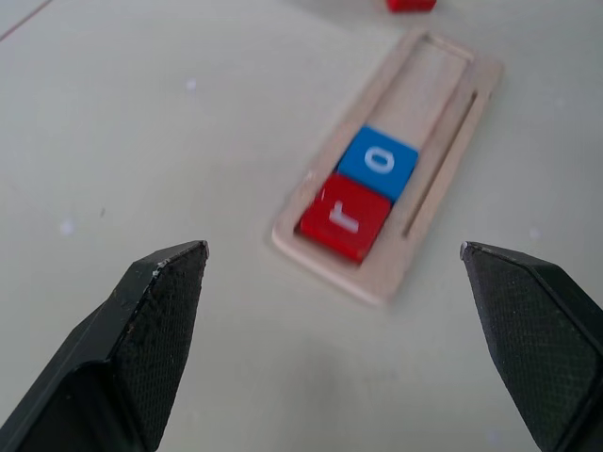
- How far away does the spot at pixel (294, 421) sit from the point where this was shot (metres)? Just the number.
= 0.121
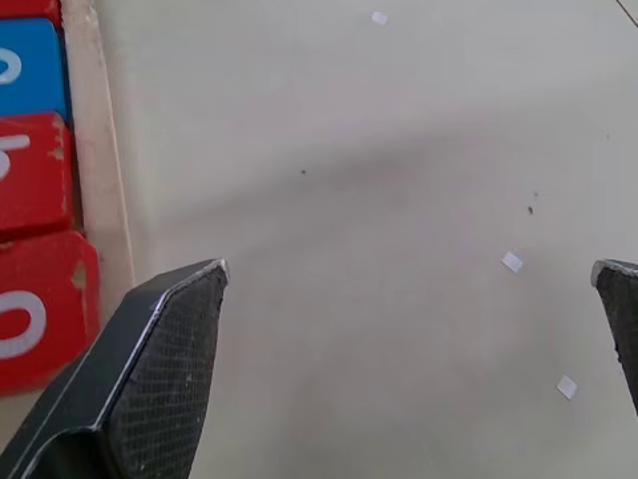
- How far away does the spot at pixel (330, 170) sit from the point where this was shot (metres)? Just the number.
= 0.150
